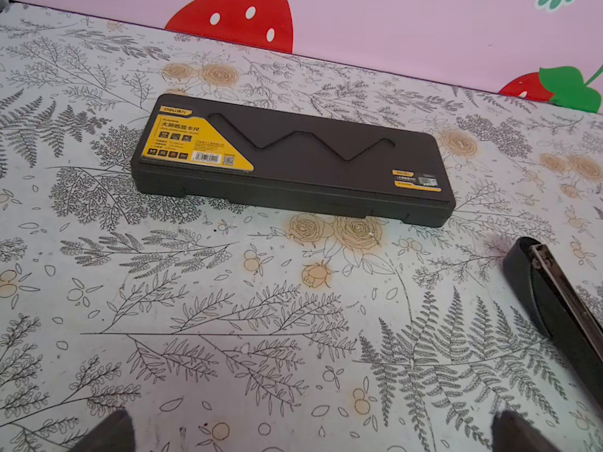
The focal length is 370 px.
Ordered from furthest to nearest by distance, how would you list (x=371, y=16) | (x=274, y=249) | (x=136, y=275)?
(x=371, y=16), (x=274, y=249), (x=136, y=275)

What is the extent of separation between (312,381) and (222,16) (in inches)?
16.08

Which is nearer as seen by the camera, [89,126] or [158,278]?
[158,278]

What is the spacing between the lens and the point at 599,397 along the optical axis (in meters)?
0.22

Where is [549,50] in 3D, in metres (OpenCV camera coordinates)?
(0.317, -0.210, 0.452)

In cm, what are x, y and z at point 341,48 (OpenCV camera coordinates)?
(5.2, -21.2, 46.5)

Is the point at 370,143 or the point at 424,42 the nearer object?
the point at 370,143

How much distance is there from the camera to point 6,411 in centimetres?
18.8

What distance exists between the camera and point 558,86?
0.48 m

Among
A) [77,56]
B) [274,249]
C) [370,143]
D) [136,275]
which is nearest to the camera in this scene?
[136,275]

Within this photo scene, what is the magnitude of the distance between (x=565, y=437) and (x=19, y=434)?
0.30m

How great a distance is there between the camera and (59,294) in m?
0.23

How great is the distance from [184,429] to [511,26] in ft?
1.69

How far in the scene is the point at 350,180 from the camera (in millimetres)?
284

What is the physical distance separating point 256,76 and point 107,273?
25.0 centimetres

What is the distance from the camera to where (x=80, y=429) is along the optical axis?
0.19 metres

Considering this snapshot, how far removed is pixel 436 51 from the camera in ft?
1.51

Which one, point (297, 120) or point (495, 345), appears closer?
point (495, 345)

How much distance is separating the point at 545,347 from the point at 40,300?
327mm

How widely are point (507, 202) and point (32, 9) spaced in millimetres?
531

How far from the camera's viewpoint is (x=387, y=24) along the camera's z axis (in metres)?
0.44

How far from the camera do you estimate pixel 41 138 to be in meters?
0.30

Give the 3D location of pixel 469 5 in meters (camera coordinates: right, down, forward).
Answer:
(0.198, -0.243, 0.420)
